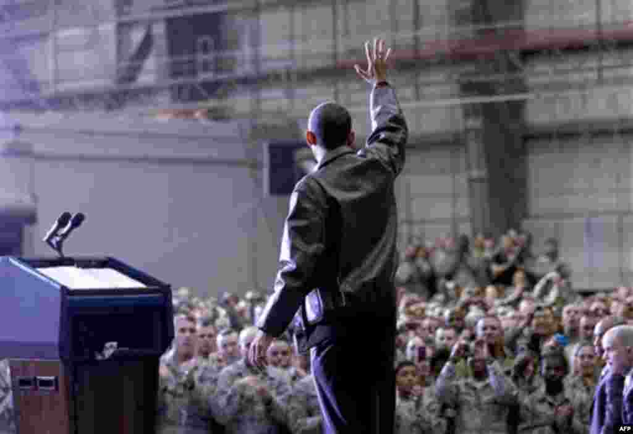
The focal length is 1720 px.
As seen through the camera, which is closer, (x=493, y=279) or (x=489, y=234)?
(x=493, y=279)

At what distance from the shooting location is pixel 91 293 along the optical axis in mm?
6230

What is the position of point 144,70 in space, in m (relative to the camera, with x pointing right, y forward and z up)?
(-2.88, 28.83, 2.45)

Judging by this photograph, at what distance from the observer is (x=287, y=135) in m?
24.9

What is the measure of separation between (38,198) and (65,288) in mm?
17322

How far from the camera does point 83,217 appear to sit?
6582mm

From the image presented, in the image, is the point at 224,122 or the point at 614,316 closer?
the point at 614,316

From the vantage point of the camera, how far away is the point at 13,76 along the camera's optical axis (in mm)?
29031

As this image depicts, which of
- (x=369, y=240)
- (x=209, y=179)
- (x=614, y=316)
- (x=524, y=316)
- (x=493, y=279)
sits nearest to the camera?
(x=369, y=240)

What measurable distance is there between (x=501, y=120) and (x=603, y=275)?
304 cm

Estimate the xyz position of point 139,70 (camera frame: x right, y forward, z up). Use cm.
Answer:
(-295, 2872, 245)

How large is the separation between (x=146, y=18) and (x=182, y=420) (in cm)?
1680

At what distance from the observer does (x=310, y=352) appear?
229 inches

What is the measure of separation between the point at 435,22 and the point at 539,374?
1614 cm

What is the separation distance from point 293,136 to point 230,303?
621 cm

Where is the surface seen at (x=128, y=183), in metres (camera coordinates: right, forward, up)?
(-2.68, 24.50, 0.48)

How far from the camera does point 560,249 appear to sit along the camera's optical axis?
2644 centimetres

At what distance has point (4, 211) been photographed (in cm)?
2267

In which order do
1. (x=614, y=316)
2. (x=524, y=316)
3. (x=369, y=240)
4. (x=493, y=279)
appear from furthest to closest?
(x=493, y=279) > (x=524, y=316) > (x=614, y=316) > (x=369, y=240)

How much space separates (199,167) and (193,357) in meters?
13.7

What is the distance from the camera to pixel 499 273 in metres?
20.8

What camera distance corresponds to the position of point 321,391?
226 inches

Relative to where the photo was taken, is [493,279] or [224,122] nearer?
[493,279]
